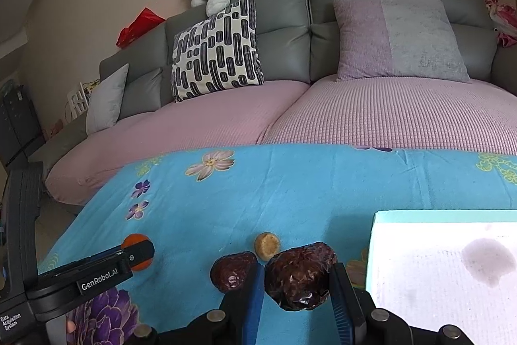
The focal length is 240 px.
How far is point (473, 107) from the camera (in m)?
0.37
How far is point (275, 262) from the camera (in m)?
0.12
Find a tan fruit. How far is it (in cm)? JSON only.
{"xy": [267, 243], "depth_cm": 21.5}
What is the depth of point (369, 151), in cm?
32.3
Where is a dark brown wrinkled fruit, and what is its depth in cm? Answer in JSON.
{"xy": [296, 275], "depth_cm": 11.5}
